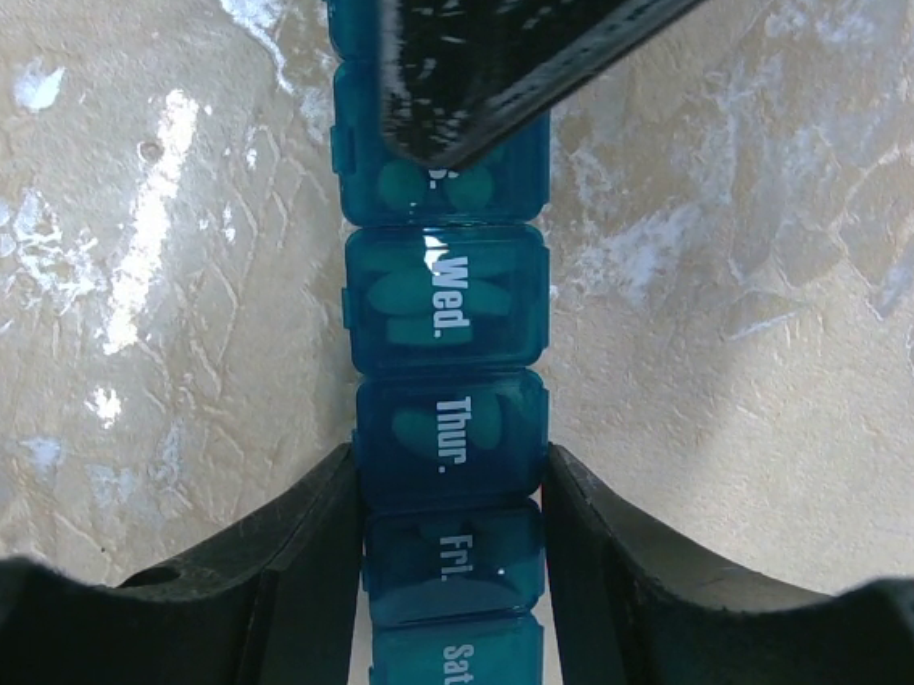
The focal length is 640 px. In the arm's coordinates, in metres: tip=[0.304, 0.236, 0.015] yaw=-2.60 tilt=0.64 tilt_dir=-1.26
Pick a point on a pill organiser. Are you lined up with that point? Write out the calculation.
Pill organiser: at (439, 674)
Going straight down, the gripper lands at: (454, 458)
Gap right in the image ≈ -0.007 m
Gap up in the image ≈ -0.044 m
Image right, in the arm's axes = (cos(yaw), sin(yaw)) = (cos(-2.60), sin(-2.60)) = (-0.857, -0.516)
Image up, in the arm's axes = (-sin(yaw), cos(yaw)) = (0.516, -0.857)
Move = gap right × image right + gap up × image up = -0.007 × (-0.857, -0.516) + (-0.044) × (0.516, -0.857) = (-0.017, 0.041) m
New position = tip + move = (0.304, 0.236) + (-0.017, 0.041) = (0.287, 0.277) m
Length of the move = √((-0.017)² + 0.041²) = 0.044 m
Lined up (within 0.02 m)? 0.044 ≥ 0.02, so no
